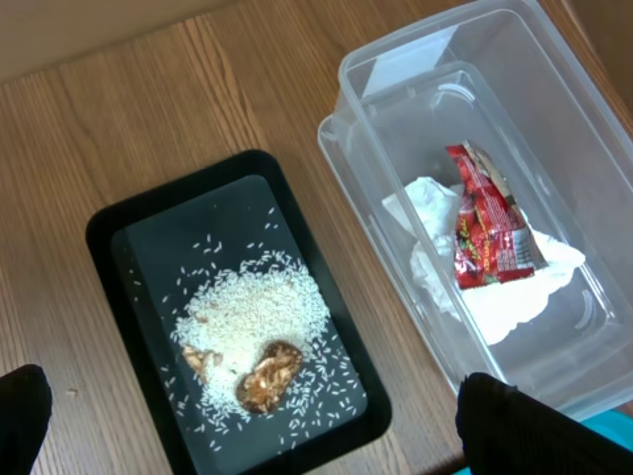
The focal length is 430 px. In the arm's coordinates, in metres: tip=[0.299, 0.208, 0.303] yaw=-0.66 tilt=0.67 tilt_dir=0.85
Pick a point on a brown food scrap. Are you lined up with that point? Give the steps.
Brown food scrap: at (264, 384)
Spot straight below the gripper: (239, 347)
Offset right in the picture ≈ 0.023 m
Offset up in the picture ≈ -0.031 m
Picture right, in the arm's axes = (cos(yaw), sin(yaw)) = (cos(-0.66), sin(-0.66)) = (0.790, -0.613)
Picture up, in the arm's axes = (-sin(yaw), cos(yaw)) = (0.613, 0.790)
Move = offset right * picture right + offset up * picture up = 0.023 * (0.790, -0.613) + (-0.031) * (0.613, 0.790) = (-0.001, -0.039) m
Goal = tip + move = (0.299, 0.208) + (-0.001, -0.039) = (0.298, 0.169) m
Distance to move = sqrt((-0.001)^2 + (-0.039)^2) = 0.039 m
Lined up (within 0.02 m)? 0.039 >= 0.02, so no
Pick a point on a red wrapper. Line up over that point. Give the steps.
Red wrapper: at (496, 252)
Spot straight below the gripper: (239, 347)
Offset right in the picture ≈ 0.215 m
Offset up in the picture ≈ 0.081 m
Picture right, in the arm's axes = (cos(yaw), sin(yaw)) = (cos(-0.66), sin(-0.66)) = (0.790, -0.613)
Picture up, in the arm's axes = (-sin(yaw), cos(yaw)) = (0.613, 0.790)
Move = offset right * picture right + offset up * picture up = 0.215 * (0.790, -0.613) + 0.081 * (0.613, 0.790) = (0.220, -0.068) m
Goal = tip + move = (0.299, 0.208) + (0.220, -0.068) = (0.519, 0.140) m
Distance to move = sqrt(0.220^2 + (-0.068)^2) = 0.230 m
Lined up already (within 0.02 m)? 0.230 >= 0.02, so no
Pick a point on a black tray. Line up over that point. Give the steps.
Black tray: at (220, 203)
Spot straight below the gripper: (239, 347)
Offset right in the picture ≈ -0.020 m
Offset up in the picture ≈ 0.137 m
Picture right, in the arm's axes = (cos(yaw), sin(yaw)) = (cos(-0.66), sin(-0.66)) = (0.790, -0.613)
Picture up, in the arm's axes = (-sin(yaw), cos(yaw)) = (0.613, 0.790)
Move = offset right * picture right + offset up * picture up = -0.020 * (0.790, -0.613) + 0.137 * (0.613, 0.790) = (0.068, 0.120) m
Goal = tip + move = (0.299, 0.208) + (0.068, 0.120) = (0.367, 0.328) m
Distance to move = sqrt(0.068^2 + 0.120^2) = 0.138 m
Lined up already (within 0.02 m)? 0.138 >= 0.02, so no
